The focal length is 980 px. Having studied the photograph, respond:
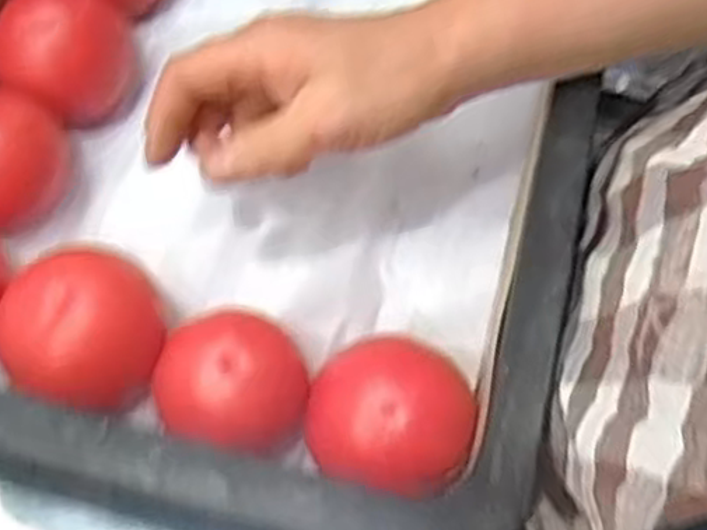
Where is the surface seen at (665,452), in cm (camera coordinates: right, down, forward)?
(8.6, 5.1, 27.7)

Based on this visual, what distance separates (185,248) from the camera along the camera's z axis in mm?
506

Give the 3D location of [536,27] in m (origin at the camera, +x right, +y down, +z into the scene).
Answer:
(0.076, -0.099, 0.401)

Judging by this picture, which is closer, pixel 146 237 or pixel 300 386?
pixel 300 386

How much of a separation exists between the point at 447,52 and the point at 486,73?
0.071 ft

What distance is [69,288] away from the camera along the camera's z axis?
1.398 feet

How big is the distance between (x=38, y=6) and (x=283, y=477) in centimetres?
26.9

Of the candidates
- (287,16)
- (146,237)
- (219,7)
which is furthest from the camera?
(219,7)

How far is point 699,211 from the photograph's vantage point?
0.312 m

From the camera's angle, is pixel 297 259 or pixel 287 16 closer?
pixel 287 16

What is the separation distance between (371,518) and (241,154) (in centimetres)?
15.7

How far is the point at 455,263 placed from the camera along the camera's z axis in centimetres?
49.8

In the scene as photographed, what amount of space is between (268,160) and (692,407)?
205 millimetres

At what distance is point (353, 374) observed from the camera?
0.435m

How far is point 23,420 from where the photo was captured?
43.2 cm

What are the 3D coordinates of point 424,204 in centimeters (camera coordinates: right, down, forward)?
(3.7, -3.2, 50.9)

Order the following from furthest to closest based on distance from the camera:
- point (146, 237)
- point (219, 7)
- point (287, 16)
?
point (219, 7)
point (146, 237)
point (287, 16)

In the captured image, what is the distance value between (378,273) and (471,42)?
144mm

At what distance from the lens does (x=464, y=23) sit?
401 mm

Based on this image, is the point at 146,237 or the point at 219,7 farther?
the point at 219,7

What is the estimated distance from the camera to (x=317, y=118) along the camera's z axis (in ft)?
1.314

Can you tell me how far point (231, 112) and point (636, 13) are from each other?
0.592 feet

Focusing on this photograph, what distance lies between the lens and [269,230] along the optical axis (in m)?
0.509
